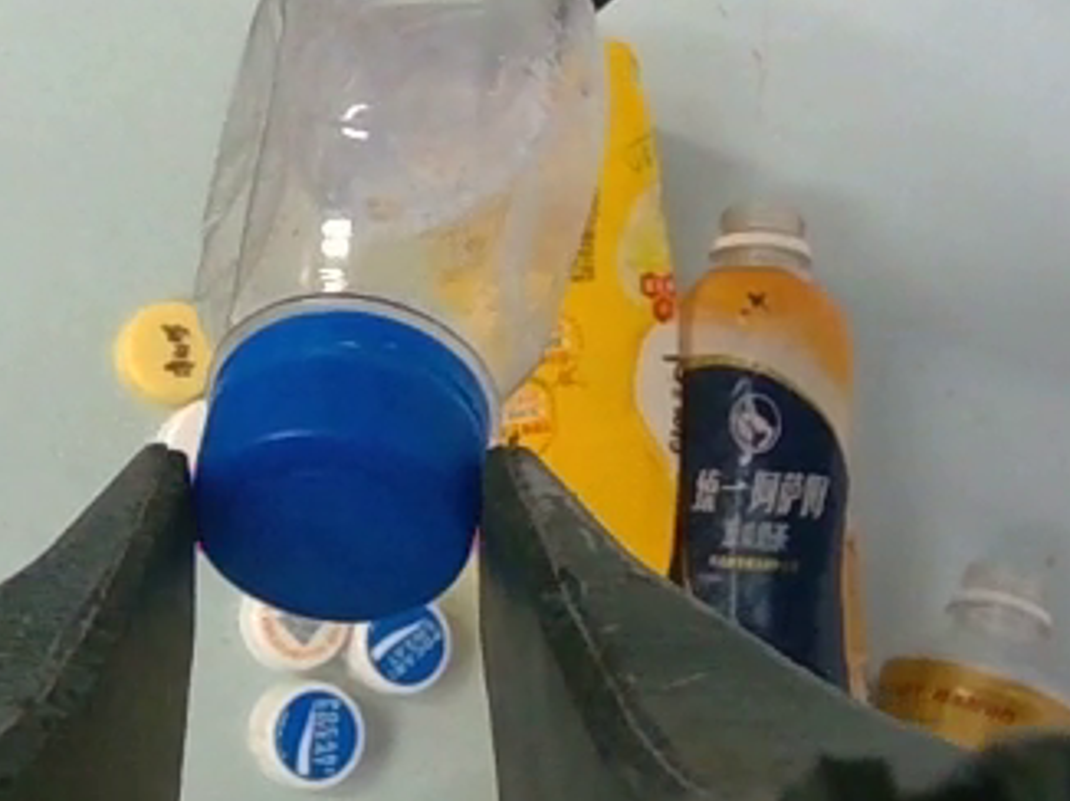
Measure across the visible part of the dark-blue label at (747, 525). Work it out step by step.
Actual size ≈ 4.6 cm
Opposite edges: (680, 526), (841, 524)
Size in pixels = √((841 − 680)² + (526 − 524)²) = 161 px
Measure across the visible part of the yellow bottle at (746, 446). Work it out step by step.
Actual size ≈ 4.7 cm
Opposite edges: (681, 446), (845, 446)
Size in pixels = 845 − 681 = 164 px
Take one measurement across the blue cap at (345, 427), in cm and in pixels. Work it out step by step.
Actual size ≈ 3.2 cm
Opposite edges: (319, 614), (363, 309)
Size in pixels = √((363 − 319)² + (614 − 309)²) = 308 px
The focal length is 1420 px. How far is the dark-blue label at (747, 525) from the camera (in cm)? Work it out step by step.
Distance from the camera = focal length × actual size ÷ size in pixels = 1420 × 4.6 ÷ 161 = 40.6 cm
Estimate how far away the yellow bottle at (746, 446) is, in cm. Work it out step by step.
Distance from the camera = focal length × actual size ÷ size in pixels = 1420 × 4.7 ÷ 164 = 40.7 cm
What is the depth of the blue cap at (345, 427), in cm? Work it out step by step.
Distance from the camera = focal length × actual size ÷ size in pixels = 1420 × 3.2 ÷ 308 = 14.8 cm
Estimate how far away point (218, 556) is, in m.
0.15
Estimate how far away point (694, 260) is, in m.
0.49
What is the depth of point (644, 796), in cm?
6.3
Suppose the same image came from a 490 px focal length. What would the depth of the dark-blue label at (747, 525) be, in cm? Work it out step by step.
Distance from the camera = focal length × actual size ÷ size in pixels = 490 × 4.6 ÷ 161 = 14.0 cm
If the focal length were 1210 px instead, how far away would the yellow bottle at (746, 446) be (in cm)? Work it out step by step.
Distance from the camera = focal length × actual size ÷ size in pixels = 1210 × 4.7 ÷ 164 = 34.7 cm
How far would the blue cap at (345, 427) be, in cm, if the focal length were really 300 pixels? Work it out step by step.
Distance from the camera = focal length × actual size ÷ size in pixels = 300 × 3.2 ÷ 308 = 3.1 cm
